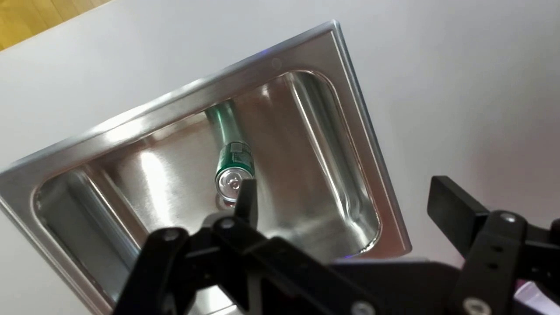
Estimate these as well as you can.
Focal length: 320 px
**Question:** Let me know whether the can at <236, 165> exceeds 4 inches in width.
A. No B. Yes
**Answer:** A

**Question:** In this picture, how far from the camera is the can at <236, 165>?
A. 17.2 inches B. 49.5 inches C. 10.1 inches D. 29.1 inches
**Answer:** A

